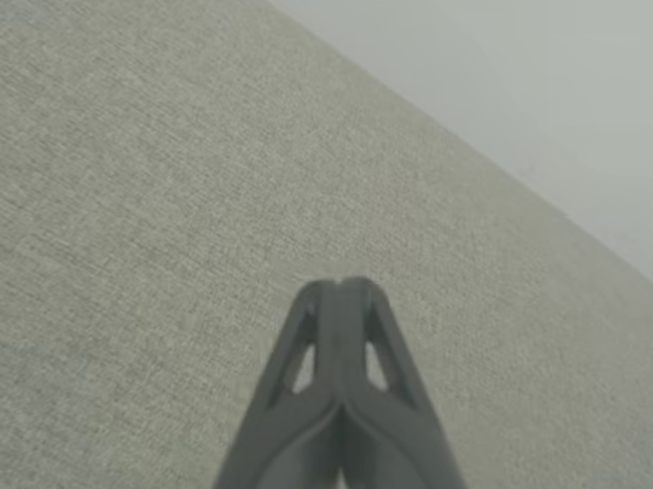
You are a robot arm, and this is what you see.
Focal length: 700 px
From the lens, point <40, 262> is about 0.215 m away.
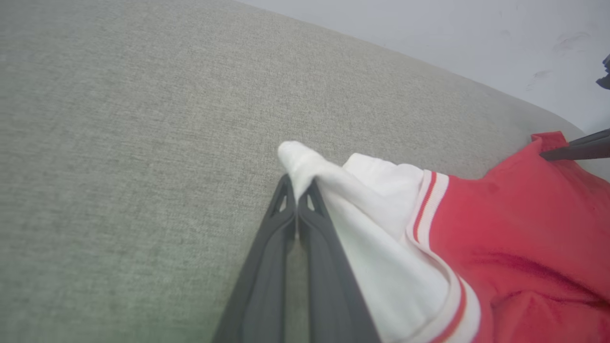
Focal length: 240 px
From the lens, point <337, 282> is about 0.061 m away.
